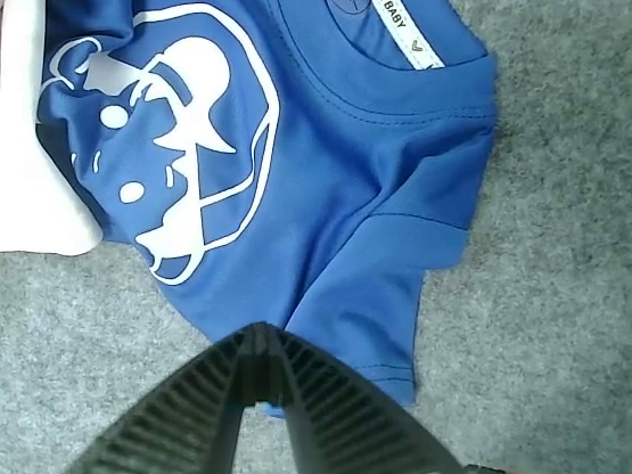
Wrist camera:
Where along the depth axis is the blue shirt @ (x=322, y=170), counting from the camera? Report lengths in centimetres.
Roughly 21.7 cm
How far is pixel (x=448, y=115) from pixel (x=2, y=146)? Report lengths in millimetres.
Roughly 189 mm
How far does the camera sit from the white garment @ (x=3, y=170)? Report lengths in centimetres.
Roughly 22.1 cm
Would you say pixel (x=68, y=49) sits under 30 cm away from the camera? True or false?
True
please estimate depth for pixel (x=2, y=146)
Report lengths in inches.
Roughly 8.4 in
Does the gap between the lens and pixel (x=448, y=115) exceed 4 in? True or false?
True
